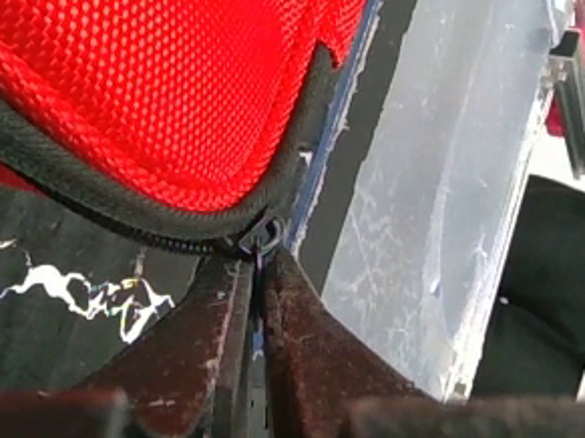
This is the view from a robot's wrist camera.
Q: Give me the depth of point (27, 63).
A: Approx. 0.096 metres
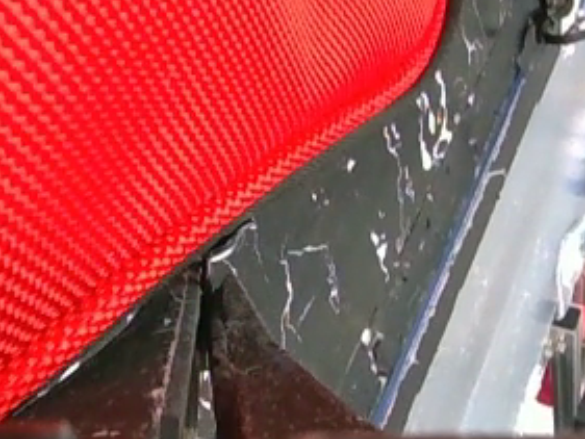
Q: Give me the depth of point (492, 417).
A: Approx. 0.792 metres
